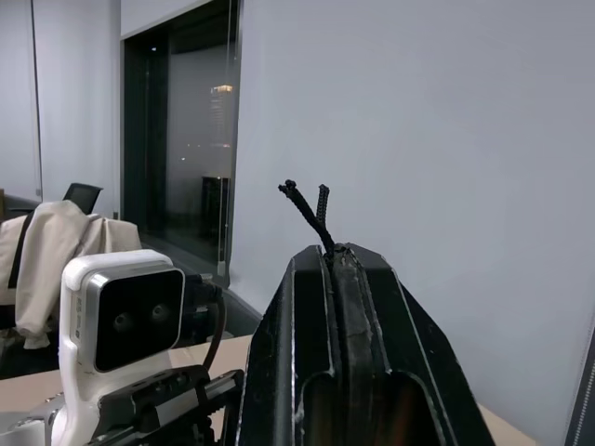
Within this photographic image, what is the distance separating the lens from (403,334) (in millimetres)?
64

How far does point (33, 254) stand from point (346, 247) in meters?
1.222

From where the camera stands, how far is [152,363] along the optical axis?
0.171m

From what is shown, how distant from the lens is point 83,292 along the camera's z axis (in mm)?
147

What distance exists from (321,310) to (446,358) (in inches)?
0.91

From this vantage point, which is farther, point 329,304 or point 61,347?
point 61,347

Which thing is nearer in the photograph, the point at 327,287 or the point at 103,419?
the point at 327,287

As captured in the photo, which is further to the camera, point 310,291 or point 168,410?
point 168,410

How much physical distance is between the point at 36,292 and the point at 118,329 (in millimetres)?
1098

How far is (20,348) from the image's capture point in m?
1.030

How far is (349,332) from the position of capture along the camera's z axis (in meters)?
0.064

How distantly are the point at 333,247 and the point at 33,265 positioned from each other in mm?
1218

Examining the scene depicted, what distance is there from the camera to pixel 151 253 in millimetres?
175

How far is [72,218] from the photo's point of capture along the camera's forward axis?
1.098 metres

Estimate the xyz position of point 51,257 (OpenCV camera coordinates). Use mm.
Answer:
(-695, 101, 1046)

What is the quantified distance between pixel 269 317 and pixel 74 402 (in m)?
0.128

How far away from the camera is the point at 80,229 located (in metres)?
1.094

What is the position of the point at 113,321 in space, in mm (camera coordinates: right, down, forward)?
(-75, 41, 152)

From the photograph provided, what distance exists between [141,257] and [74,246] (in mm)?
1068

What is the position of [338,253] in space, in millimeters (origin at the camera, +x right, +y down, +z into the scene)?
(11, 7, 87)

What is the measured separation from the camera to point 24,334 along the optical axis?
3.302 ft
